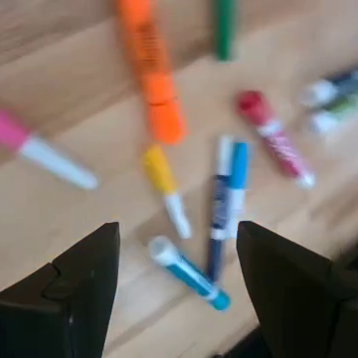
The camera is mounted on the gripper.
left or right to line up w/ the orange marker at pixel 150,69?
I'd say left.

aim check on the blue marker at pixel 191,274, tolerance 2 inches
no

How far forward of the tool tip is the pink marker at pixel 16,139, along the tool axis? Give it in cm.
Close to 6 centimeters.

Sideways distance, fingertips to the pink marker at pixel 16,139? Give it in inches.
I'd say 3 inches left.

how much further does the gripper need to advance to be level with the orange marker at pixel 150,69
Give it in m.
I'd say 0.09 meters.

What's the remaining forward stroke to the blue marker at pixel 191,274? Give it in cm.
About 12 centimeters, forward only.

